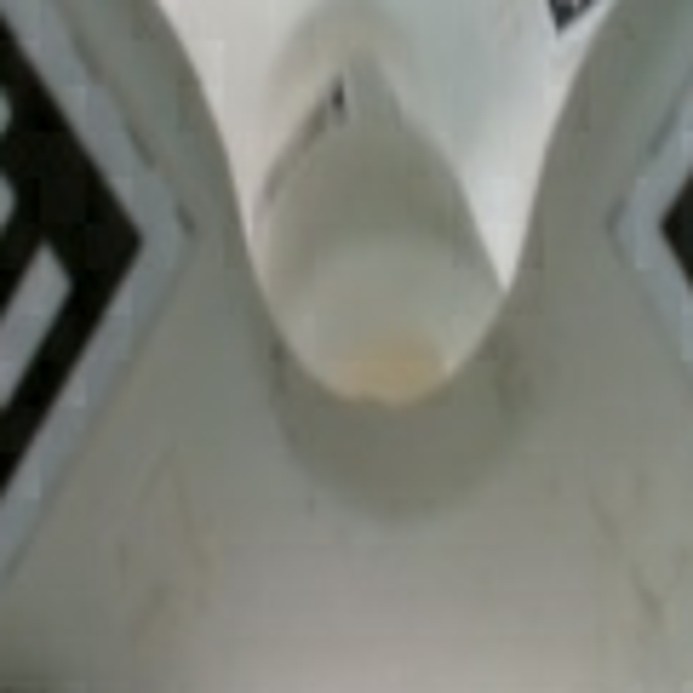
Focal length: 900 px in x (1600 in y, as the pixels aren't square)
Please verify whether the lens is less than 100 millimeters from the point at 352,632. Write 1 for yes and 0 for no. 1
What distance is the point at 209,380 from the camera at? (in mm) It's roughly 66 millimeters from the lens.
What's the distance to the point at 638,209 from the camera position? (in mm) Roughly 63 millimeters from the viewpoint.
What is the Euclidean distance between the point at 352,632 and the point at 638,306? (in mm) 26 millimeters
